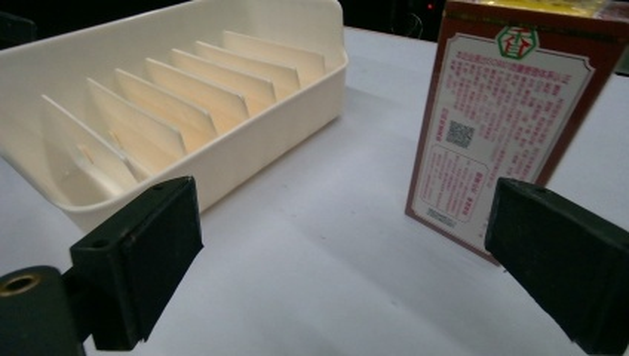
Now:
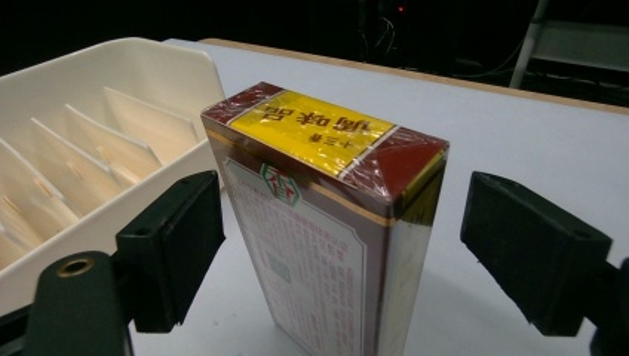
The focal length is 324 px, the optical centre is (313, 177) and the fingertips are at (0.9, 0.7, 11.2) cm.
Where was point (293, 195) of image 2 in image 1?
[528, 47]
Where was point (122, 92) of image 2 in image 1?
[245, 35]
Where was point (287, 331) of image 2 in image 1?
[420, 214]
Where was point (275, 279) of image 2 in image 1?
[444, 151]
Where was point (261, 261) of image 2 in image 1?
[436, 136]
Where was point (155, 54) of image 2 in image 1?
[274, 3]
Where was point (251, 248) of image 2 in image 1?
[429, 125]
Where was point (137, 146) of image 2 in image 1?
[283, 68]
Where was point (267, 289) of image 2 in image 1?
[423, 169]
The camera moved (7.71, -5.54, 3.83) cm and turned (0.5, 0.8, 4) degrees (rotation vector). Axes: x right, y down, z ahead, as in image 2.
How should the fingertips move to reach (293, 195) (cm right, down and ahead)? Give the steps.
Same point in image 1: (528, 47)
Lens distortion: small
Corrected for the turn = (528, 47) rotated by (-0.5, -0.8, -4) degrees = (511, 37)
Disparity in x = 511 - 293 = 218 px
Pixels from centre = 511 - 313 = 198 px
Depth = (focal length * move right - pixels from centre * move ahead) / disparity = (324 * 7.71 - 198 * 3.83) / 218 = (2498.04 - 758.34) / 218 = 1739.7 / 218 = 8.0 cm
Right of the camera = (x - centre x) * depth / focal length = (293 - 313) * 8.0 / 324 = -0.5 cm
Down from the camera = (y - centre y) * depth / focal length = (195 - 177) * 8.0 / 324 = 0.4 cm
Offset = (right, down, depth) - fingertips = (-0.5, 0.4, 8.0) - (0.9, 0.7, 11.2) = (-1.4, -0.3, -3.2) cm
Would the fingertips close on that exact spot? maybe
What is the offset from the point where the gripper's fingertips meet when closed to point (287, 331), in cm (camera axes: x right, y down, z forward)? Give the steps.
Same point in image 1: (420, 214)
Lens distortion: small
Corrected for the turn = (420, 214) rotated by (-0.5, -0.8, -4) degrees = (418, 209)
Disparity in x = 418 - 287 = 131 px
Pixels from centre = 418 - 313 = 105 px
Depth = (focal length * move right - pixels from centre * move ahead) / disparity = (324 * 7.71 - 105 * 3.83) / 131 = (2498.04 - 402.15) / 131 = 2095.89 / 131 = 16.0 cm
Right of the camera = (x - centre x) * depth / focal length = (287 - 313) * 16.0 / 324 = -1.3 cm
Down from the camera = (y - centre y) * depth / focal length = (331 - 177) * 16.0 / 324 = 7.6 cm
Offset = (right, down, depth) - fingertips = (-1.3, 7.6, 16.0) - (0.9, 0.7, 11.2) = (-2.2, 6.9, 4.8) cm
Would the fingertips close on that exact spot? no
